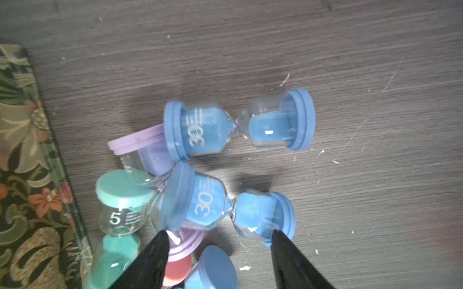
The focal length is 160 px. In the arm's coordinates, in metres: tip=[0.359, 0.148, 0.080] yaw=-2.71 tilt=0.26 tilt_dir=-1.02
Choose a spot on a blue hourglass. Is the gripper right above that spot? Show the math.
Blue hourglass: at (207, 202)
Spot straight below the gripper: (228, 206)
Gap right in the picture ≈ -0.014 m
Gap up in the picture ≈ 0.008 m
Picture right, in the arm's axes = (cos(yaw), sin(yaw)) = (cos(-2.71), sin(-2.71)) = (-0.908, -0.418)
Picture up, in the arm's axes = (-sin(yaw), cos(yaw)) = (0.418, -0.908)
Move = gap right × picture right + gap up × picture up = -0.014 × (-0.908, -0.418) + 0.008 × (0.418, -0.908) = (0.016, -0.001) m
New position = tip + move = (0.359, 0.148) + (0.016, -0.001) = (0.375, 0.147) m
Distance to move = √(0.016² + (-0.001)²) = 0.016 m
Lined up (within 0.02 m)? 0.016 < 0.02, so yes
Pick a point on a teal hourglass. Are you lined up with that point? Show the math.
Teal hourglass: at (120, 215)
Spot straight below the gripper: (228, 206)
Gap right in the picture ≈ -0.089 m
Gap up in the picture ≈ -0.012 m
Picture right, in the arm's axes = (cos(yaw), sin(yaw)) = (cos(-2.71), sin(-2.71)) = (-0.908, -0.418)
Picture up, in the arm's axes = (-sin(yaw), cos(yaw)) = (0.418, -0.908)
Move = gap right × picture right + gap up × picture up = -0.089 × (-0.908, -0.418) + (-0.012) × (0.418, -0.908) = (0.076, 0.048) m
New position = tip + move = (0.359, 0.148) + (0.076, 0.048) = (0.435, 0.196) m
Distance to move = √(0.076² + 0.048²) = 0.090 m
Lined up (within 0.02 m)? 0.090 ≥ 0.02, so no
